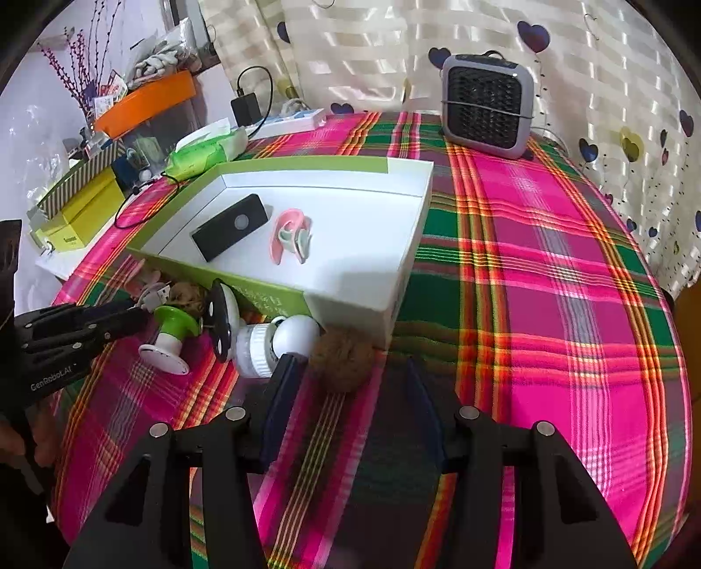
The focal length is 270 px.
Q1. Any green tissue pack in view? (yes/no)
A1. Yes.

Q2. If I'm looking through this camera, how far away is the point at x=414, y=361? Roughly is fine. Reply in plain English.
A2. The point at x=414, y=361 appears at a camera distance of 11 centimeters.

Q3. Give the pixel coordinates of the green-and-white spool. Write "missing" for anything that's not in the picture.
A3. x=169, y=335

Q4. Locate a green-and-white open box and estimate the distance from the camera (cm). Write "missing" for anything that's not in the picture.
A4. x=373, y=315, 12 centimeters

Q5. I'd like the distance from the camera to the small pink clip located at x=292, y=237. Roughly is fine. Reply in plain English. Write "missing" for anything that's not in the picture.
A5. The camera's distance to the small pink clip located at x=292, y=237 comes out to 18 centimeters.

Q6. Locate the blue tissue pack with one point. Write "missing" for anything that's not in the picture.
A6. missing

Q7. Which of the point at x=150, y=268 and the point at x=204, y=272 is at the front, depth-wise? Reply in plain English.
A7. Of the two, the point at x=150, y=268 and the point at x=204, y=272, the one nearest the camera is the point at x=204, y=272.

